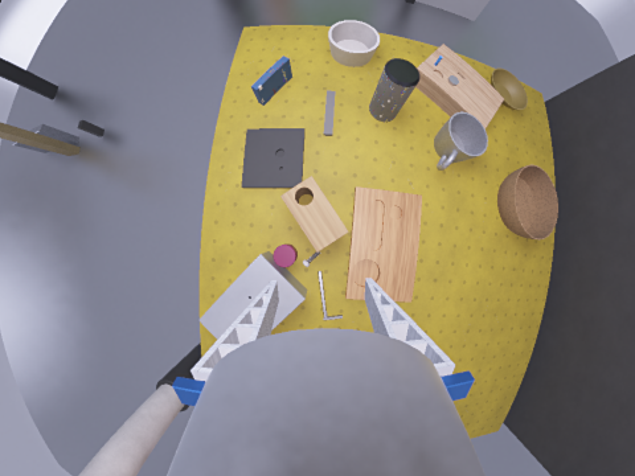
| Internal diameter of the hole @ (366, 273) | 48 millimetres |
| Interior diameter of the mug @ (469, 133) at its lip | 75 millimetres |
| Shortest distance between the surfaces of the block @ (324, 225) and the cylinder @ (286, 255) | 30 millimetres |
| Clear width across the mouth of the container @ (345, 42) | 87 millimetres |
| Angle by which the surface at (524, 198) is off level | 0 deg |
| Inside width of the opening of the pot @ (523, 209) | 143 millimetres |
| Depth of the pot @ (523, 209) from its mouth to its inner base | 64 millimetres |
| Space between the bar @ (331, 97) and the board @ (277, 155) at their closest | 33 millimetres |
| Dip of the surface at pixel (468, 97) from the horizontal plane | 0 deg |
